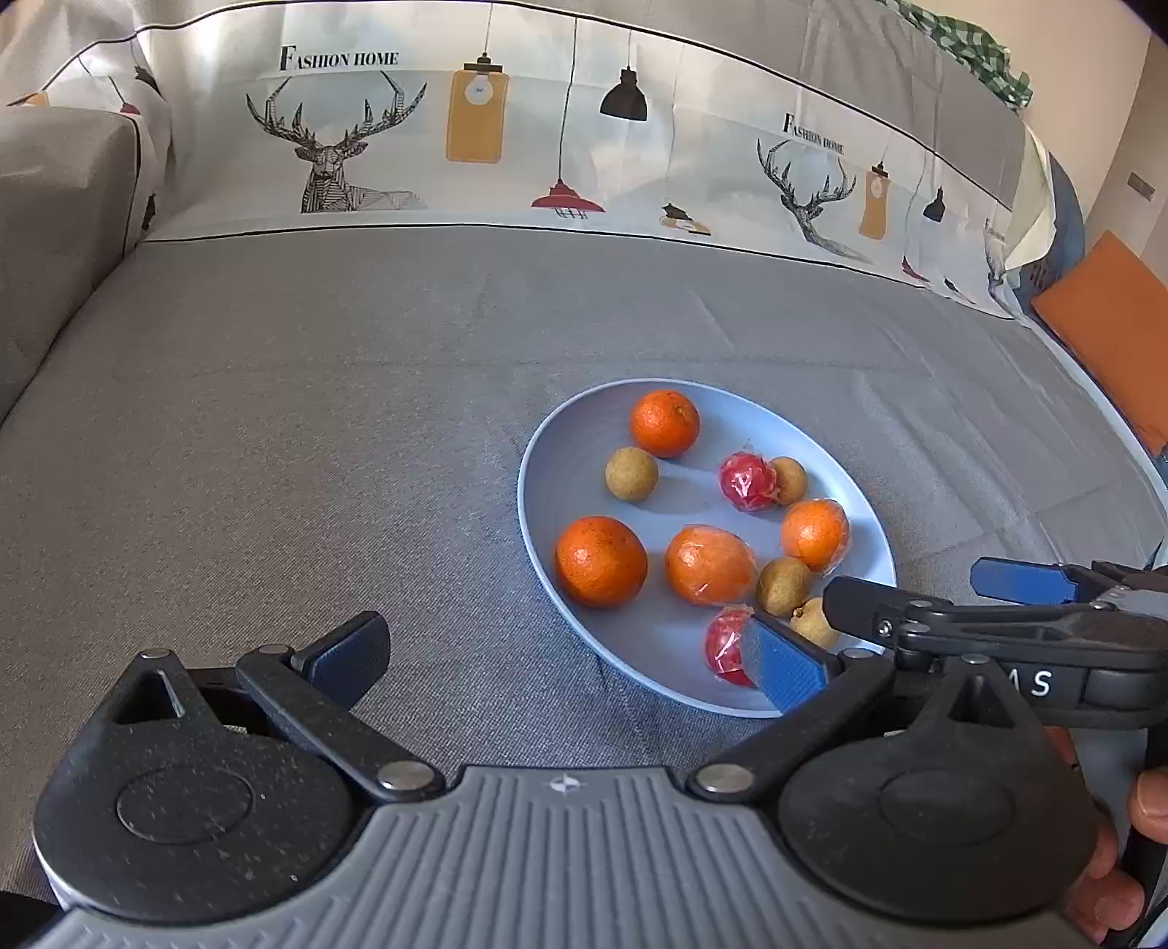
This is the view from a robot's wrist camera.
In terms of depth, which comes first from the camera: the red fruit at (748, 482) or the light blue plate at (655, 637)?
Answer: The light blue plate
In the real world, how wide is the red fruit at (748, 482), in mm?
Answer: 35mm
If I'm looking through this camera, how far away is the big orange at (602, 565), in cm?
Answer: 20.9cm
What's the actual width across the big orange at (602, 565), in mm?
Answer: 37mm
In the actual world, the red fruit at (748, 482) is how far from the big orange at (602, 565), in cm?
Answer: 10.6cm
